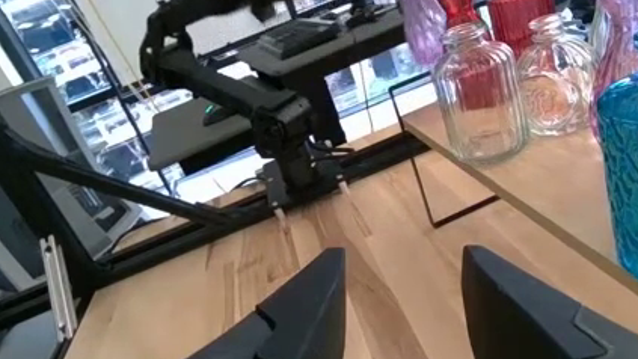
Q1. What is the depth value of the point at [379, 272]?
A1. About 54.1 centimeters.

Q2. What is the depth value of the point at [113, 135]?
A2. About 342.3 centimeters.

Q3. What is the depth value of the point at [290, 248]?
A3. About 66.6 centimeters.

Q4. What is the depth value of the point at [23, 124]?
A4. About 167.9 centimeters.

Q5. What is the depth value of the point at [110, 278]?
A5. About 77.6 centimeters.

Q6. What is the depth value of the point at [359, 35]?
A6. About 113.2 centimeters.

